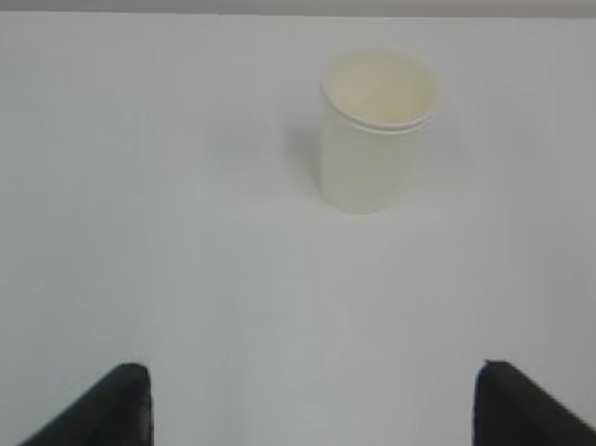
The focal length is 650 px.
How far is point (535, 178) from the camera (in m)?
0.47
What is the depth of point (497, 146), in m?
0.49
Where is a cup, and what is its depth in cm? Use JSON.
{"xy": [380, 93], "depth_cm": 42.2}
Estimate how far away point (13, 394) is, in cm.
33.7
